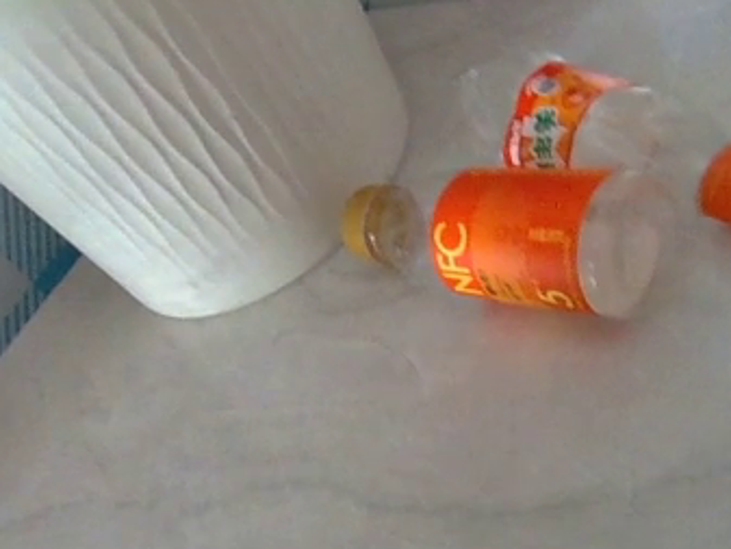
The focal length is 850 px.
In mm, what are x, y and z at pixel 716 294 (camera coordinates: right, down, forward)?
(140, 9, 355)

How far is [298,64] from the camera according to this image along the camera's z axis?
43.7cm

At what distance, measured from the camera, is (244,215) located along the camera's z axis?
456 millimetres

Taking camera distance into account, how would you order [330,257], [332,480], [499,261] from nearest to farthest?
[499,261] → [332,480] → [330,257]

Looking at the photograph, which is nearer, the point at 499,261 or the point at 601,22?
the point at 499,261

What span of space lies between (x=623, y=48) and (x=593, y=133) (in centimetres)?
13.5

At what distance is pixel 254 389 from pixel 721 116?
262 millimetres

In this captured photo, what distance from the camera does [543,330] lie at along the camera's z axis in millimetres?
384

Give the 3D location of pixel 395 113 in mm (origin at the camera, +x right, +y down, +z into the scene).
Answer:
(17, -94, 520)

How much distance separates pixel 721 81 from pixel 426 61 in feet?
0.669

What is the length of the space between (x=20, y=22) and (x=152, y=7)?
5.6 centimetres

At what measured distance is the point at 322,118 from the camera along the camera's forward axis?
1.497ft

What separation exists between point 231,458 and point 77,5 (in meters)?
0.223

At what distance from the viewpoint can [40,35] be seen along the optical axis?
1.203 ft

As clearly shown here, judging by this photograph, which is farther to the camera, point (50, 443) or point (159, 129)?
point (50, 443)

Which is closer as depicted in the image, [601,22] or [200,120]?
[200,120]

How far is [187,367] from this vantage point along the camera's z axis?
491 mm

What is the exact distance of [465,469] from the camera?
354mm

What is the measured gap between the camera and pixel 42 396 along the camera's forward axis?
54.7 centimetres

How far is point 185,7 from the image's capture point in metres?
0.383

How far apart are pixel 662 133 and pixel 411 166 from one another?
0.175 m

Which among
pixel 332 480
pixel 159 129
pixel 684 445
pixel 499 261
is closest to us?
pixel 684 445

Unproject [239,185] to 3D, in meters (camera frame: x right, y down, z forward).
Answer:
(-0.066, -0.046, 0.445)
